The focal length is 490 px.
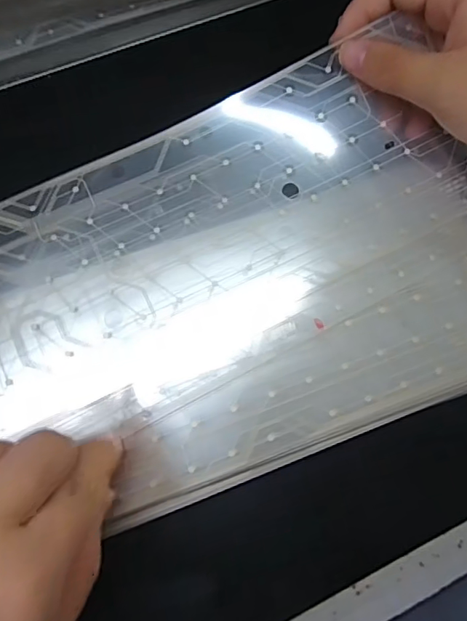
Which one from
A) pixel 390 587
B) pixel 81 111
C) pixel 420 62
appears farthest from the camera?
pixel 81 111

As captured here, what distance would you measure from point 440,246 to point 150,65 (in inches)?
19.19

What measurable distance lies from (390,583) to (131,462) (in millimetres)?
134

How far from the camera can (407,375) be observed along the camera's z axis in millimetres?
234

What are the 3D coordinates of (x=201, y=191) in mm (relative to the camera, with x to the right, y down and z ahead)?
(-16, -62, 252)

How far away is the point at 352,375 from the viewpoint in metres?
0.234

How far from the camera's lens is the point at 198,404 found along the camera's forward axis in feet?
0.762

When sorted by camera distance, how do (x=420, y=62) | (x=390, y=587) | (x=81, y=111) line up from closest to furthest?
(x=420, y=62) < (x=390, y=587) < (x=81, y=111)

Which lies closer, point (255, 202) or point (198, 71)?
point (255, 202)

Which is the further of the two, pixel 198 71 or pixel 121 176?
pixel 198 71

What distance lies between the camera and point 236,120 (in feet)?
0.827

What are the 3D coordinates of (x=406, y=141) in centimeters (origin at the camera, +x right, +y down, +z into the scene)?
(9.2, -9.0, 24.6)

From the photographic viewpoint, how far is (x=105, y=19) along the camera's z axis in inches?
11.19

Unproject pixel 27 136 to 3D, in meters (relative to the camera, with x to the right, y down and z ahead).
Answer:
(-0.228, -0.196, 0.558)

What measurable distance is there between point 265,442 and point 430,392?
0.268 ft

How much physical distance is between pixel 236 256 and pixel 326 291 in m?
0.049

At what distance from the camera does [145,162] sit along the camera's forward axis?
0.256 m

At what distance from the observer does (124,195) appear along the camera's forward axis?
253mm

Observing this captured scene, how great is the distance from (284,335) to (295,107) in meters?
0.120

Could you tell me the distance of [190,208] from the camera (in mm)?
251

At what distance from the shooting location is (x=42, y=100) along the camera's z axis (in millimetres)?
556

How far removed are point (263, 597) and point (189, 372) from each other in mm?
109

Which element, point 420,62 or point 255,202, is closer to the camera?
point 420,62
